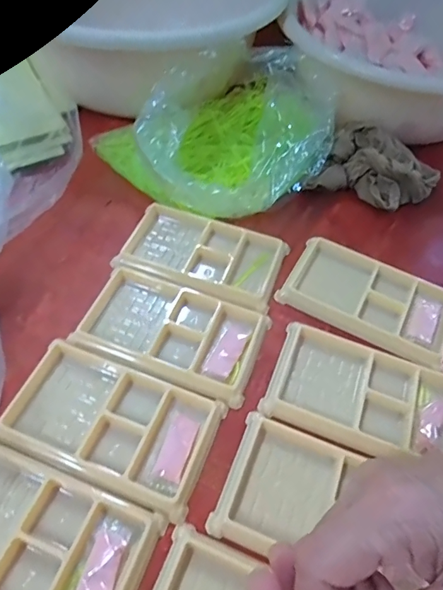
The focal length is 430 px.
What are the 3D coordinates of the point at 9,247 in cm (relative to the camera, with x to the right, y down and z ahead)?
(-18.5, -4.2, 37.8)

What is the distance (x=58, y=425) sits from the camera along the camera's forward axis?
0.298m

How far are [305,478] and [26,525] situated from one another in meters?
0.169

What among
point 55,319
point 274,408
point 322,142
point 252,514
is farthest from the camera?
point 322,142

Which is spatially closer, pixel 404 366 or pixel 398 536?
pixel 398 536

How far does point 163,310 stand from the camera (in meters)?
0.349

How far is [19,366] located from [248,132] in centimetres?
32.8

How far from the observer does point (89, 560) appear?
244 mm

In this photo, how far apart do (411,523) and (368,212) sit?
32.6 centimetres

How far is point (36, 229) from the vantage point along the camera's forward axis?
391 mm

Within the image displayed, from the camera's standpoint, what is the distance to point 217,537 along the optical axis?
256mm

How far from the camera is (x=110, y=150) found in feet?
1.458

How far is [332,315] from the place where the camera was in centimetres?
34.9

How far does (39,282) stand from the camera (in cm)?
36.4

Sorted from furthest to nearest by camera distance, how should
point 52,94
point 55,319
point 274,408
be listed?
point 52,94 → point 55,319 → point 274,408

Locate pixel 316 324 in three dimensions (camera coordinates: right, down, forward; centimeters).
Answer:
(7.7, 2.4, 35.3)

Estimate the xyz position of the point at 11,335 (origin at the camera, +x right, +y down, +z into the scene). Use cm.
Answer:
(-16.0, 3.1, 33.0)

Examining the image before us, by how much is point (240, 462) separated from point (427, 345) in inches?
6.84

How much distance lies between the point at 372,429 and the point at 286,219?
20.9cm

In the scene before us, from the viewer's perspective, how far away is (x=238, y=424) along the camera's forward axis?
30.3 cm

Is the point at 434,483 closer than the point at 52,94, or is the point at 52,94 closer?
the point at 434,483

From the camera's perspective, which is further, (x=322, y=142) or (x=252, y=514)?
(x=322, y=142)

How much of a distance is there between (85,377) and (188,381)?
0.077 meters
